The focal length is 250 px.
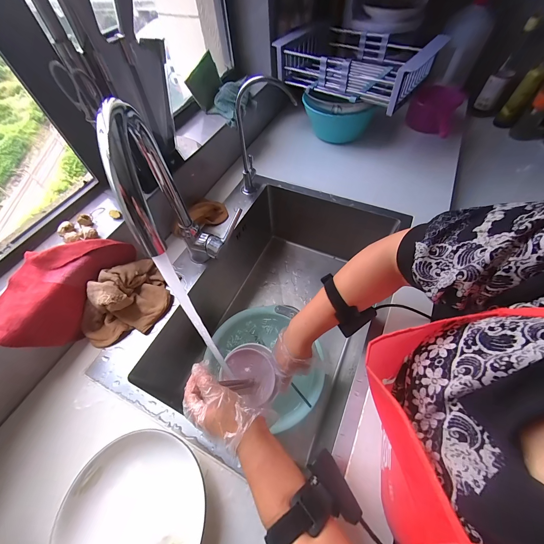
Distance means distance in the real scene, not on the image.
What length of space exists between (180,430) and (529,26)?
4.041 feet

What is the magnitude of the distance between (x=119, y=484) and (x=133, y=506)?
0.113 ft

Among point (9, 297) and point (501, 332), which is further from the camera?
point (9, 297)

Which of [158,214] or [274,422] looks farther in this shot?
[158,214]

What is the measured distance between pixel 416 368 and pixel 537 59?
3.321ft

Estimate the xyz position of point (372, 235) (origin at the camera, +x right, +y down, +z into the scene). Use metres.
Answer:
(0.261, -0.096, 0.648)

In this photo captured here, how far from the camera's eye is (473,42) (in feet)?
2.353

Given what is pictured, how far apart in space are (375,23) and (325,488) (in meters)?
1.062

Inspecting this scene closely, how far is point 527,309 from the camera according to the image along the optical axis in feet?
0.689

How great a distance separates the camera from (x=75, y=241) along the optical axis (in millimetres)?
439

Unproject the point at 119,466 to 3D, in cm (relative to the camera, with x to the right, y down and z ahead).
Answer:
(-21.6, 27.5, 35.4)

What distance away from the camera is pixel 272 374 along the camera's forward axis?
0.531 m

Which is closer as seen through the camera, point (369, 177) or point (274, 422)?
point (274, 422)

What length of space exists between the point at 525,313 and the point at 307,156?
0.754 metres

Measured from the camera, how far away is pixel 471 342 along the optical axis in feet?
0.730

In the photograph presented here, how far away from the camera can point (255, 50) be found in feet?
2.830

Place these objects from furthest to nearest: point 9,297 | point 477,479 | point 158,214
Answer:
point 158,214 > point 9,297 > point 477,479

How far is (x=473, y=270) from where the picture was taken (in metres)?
0.240

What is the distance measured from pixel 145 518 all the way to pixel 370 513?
29.2 centimetres

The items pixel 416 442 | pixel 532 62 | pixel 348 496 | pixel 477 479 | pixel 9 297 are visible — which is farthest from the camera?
pixel 532 62

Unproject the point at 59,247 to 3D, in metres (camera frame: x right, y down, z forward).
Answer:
(-0.365, -0.041, 0.429)

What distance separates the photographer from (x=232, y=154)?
743 mm

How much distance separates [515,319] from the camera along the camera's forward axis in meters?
0.210
